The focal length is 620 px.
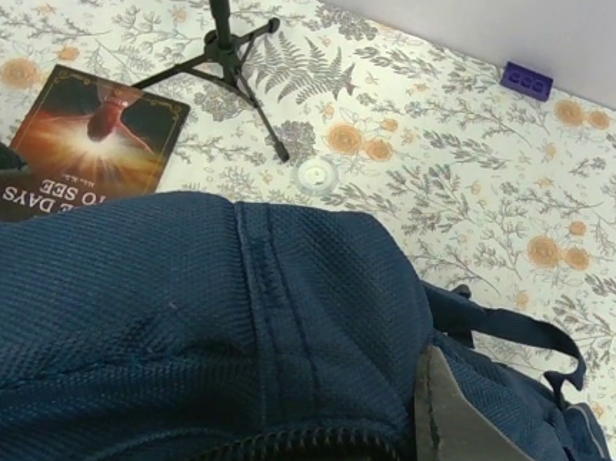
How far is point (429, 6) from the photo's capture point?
75.0 centimetres

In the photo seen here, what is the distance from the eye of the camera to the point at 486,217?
69.3cm

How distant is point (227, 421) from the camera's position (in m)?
0.110

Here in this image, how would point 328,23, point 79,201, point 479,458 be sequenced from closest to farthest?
point 479,458 < point 79,201 < point 328,23

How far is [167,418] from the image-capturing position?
109 millimetres

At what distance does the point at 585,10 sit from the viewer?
0.663 meters

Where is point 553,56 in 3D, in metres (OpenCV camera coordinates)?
(0.300, -0.214, 0.735)

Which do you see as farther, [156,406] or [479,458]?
[156,406]

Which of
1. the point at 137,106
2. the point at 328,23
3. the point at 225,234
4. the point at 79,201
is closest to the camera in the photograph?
the point at 225,234

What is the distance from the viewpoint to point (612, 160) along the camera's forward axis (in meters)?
0.732

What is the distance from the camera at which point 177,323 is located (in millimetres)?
111

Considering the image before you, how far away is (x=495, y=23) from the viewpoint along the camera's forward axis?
731mm

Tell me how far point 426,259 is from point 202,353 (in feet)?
1.896

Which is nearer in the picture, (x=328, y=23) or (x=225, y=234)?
(x=225, y=234)

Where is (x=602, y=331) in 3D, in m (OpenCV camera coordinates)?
(0.326, 0.112, 0.639)

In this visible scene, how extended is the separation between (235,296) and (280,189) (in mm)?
582

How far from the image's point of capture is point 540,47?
0.732 metres

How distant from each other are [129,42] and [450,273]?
0.455 metres

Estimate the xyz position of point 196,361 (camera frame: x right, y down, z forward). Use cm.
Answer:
(-1.9, 2.3, 10.9)

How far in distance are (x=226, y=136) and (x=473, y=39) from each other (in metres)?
0.326

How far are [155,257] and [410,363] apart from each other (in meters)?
0.053

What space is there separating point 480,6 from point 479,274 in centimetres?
31.5

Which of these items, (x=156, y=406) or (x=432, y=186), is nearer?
(x=156, y=406)
